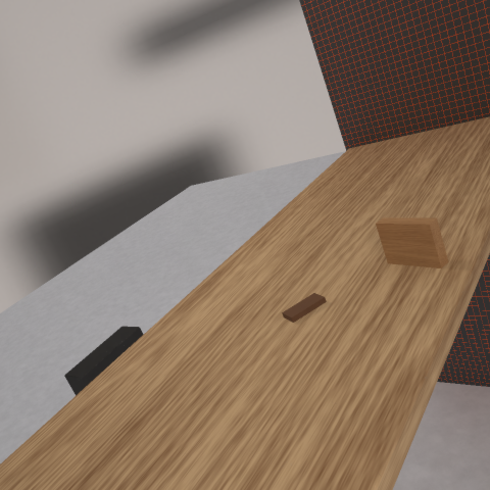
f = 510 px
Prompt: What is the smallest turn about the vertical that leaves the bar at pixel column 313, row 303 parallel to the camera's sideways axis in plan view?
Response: about 29 degrees

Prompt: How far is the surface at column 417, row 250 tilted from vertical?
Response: about 0 degrees

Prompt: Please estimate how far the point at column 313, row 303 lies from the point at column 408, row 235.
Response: about 18 centimetres

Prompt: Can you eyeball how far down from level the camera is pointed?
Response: about 19 degrees

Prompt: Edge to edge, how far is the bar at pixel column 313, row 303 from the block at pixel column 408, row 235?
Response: about 13 centimetres

